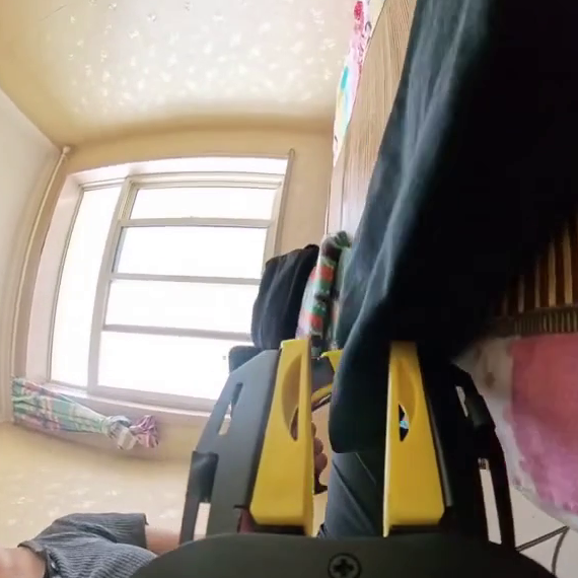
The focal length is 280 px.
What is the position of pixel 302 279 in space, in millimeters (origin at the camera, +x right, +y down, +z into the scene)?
(35, -26, 748)

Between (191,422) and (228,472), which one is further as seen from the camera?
(191,422)

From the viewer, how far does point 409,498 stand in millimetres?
50

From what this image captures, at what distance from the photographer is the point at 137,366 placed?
1832 mm

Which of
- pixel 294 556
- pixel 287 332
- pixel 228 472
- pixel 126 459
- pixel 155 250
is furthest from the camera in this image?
pixel 155 250

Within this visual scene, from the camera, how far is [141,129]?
6.395ft

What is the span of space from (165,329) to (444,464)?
2.029 meters

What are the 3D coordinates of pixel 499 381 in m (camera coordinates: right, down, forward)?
(0.094, 0.038, 0.099)

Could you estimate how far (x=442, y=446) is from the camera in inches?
2.36

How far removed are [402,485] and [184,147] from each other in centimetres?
232.4

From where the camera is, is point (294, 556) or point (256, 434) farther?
point (256, 434)

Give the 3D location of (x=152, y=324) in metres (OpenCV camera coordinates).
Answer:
(-0.960, 0.213, 1.893)

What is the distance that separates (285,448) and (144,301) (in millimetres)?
2135

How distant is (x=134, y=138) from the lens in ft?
6.595

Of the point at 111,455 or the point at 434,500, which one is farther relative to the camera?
the point at 111,455

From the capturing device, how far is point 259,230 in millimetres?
1953

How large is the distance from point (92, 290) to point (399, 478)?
8.271ft

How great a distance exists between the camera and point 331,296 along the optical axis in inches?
20.65

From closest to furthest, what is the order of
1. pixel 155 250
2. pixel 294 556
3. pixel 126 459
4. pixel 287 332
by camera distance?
pixel 294 556 → pixel 287 332 → pixel 126 459 → pixel 155 250

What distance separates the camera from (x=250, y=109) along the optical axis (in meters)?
1.756

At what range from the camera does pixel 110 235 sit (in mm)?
2063

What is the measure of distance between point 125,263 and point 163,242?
350mm
